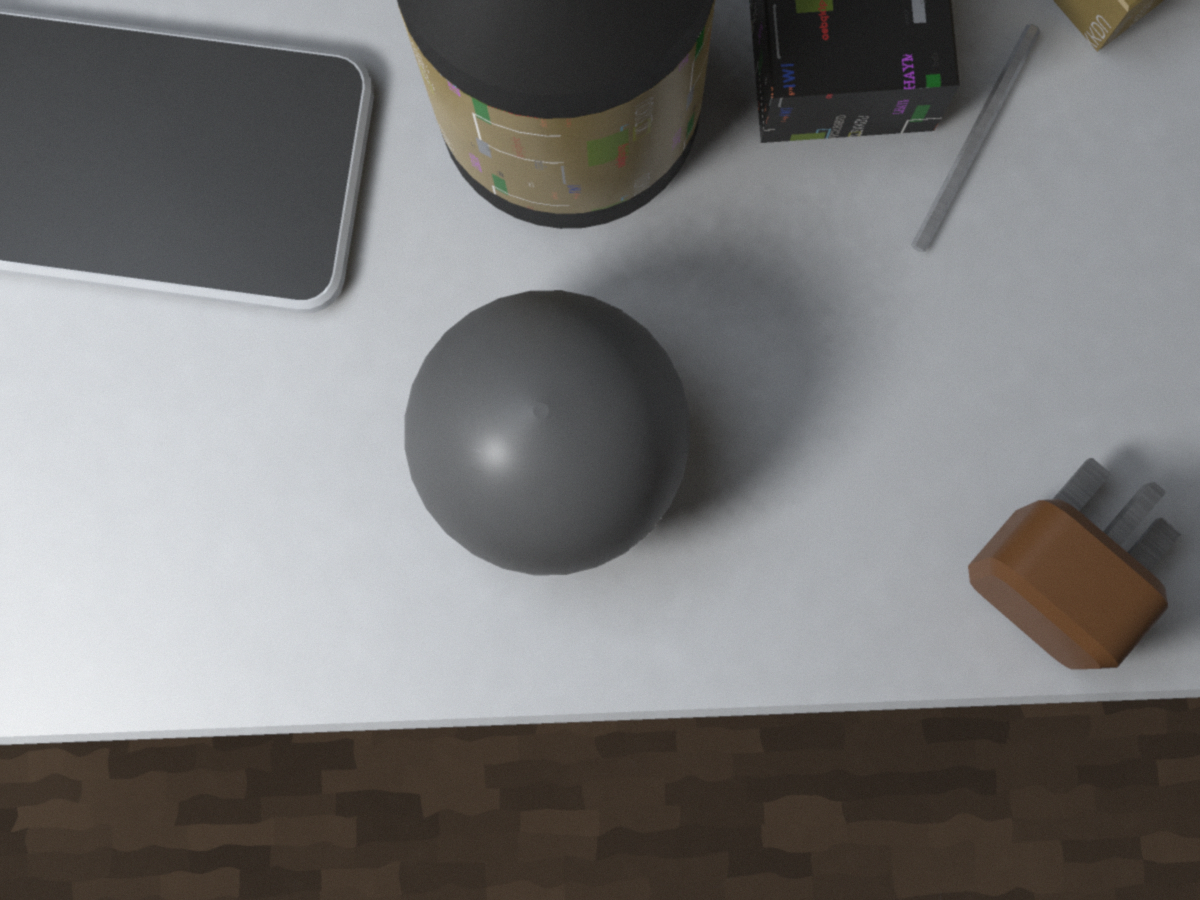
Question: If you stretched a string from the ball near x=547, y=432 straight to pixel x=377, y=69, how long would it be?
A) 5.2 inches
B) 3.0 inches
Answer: A) 5.2 inches

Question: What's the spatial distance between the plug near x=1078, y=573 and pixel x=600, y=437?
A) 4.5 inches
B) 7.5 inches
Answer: A) 4.5 inches

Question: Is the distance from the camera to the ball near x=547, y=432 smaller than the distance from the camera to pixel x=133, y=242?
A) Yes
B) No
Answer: A) Yes

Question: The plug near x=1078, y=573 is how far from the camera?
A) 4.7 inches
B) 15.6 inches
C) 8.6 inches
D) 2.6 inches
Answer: B) 15.6 inches

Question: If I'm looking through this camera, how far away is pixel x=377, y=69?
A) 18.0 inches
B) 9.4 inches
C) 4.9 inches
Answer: A) 18.0 inches

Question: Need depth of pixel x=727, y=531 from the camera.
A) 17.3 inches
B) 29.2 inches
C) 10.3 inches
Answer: A) 17.3 inches

